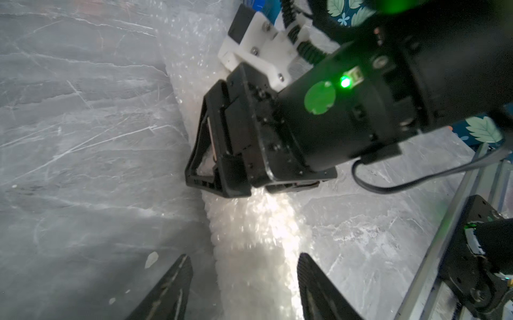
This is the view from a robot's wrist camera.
**Question:** Is the bubble wrap seen at (249, 227) still farther away than 1 cm along the line the tool tip is pointing?
**Answer:** Yes

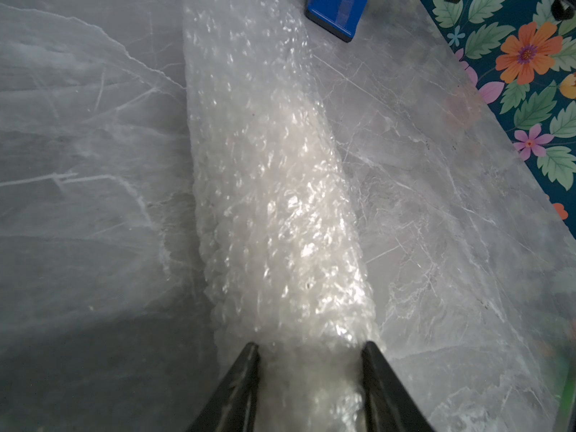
**Question:** Is the bubble wrap seen at (279, 187) still farther away than 1 cm along the line the tool tip is pointing?
**Answer:** Yes

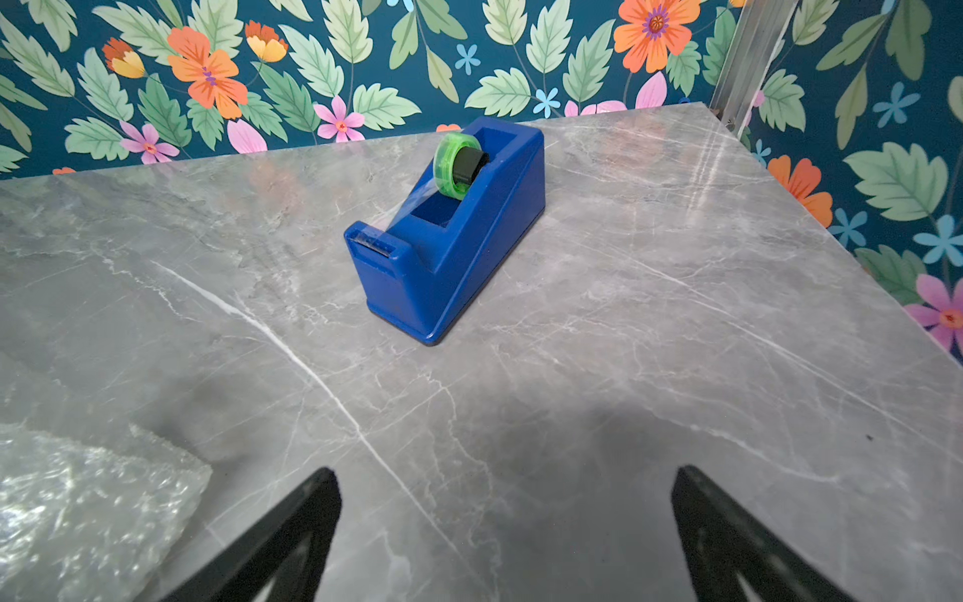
**Question:** Is the blue tape dispenser still farther away than 26 cm along the line the tool tip is pointing?
**Answer:** No

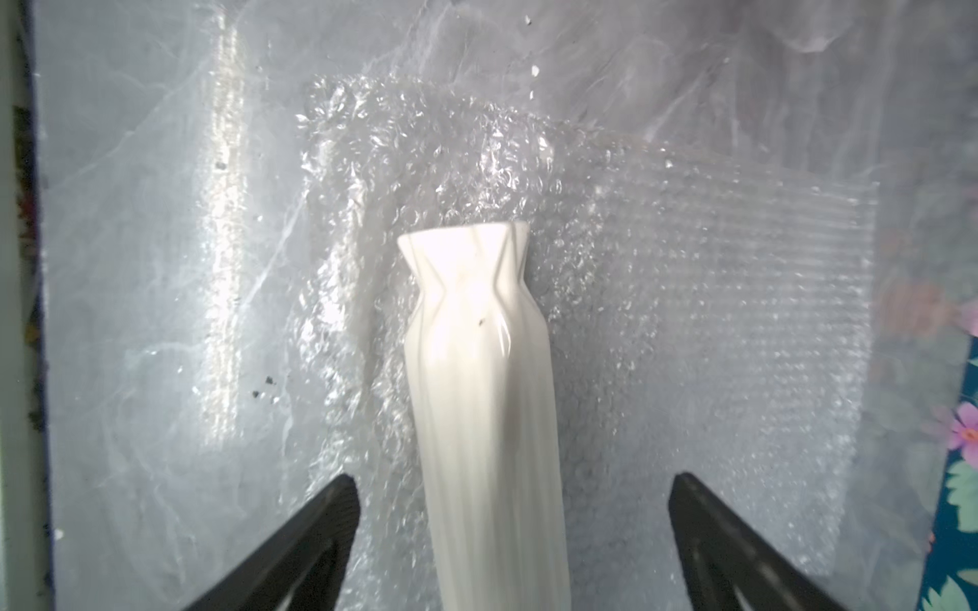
**Question:** Is the vase seen at (488, 396) still farther away than 8 cm along the line the tool tip is pointing?
**Answer:** No

